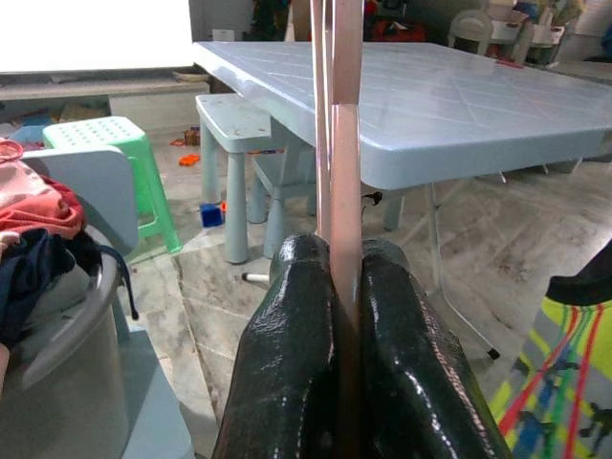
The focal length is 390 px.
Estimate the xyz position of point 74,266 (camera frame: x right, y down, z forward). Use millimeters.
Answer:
(-238, 37, 385)

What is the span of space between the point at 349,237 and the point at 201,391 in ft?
3.315

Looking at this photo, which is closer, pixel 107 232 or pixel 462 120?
pixel 462 120

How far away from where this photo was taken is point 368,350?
2.49 inches

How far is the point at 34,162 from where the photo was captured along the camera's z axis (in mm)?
527

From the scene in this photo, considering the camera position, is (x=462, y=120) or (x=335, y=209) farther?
(x=462, y=120)

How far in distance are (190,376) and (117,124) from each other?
33.36 inches

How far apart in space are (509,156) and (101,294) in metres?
0.472

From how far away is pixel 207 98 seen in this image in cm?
145.1

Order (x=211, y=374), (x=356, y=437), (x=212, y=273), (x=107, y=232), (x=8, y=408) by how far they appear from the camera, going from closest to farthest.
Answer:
(x=356, y=437) → (x=8, y=408) → (x=107, y=232) → (x=211, y=374) → (x=212, y=273)

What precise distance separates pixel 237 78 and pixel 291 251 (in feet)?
2.232

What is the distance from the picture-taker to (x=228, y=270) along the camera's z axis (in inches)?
52.76

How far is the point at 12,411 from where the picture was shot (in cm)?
33.0

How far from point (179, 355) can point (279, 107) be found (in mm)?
775

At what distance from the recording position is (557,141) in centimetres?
45.8

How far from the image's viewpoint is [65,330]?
36.4cm

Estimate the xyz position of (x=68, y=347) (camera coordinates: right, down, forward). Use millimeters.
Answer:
(-222, 108, 350)

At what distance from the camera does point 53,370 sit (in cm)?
33.6

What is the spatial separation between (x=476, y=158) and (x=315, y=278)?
393mm

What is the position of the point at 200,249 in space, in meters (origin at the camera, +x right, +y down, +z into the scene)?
(-0.404, 0.071, 1.423)

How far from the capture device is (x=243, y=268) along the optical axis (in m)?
1.349

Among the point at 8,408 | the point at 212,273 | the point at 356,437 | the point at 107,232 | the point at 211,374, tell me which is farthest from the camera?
the point at 212,273

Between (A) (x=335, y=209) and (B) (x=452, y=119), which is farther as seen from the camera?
(B) (x=452, y=119)
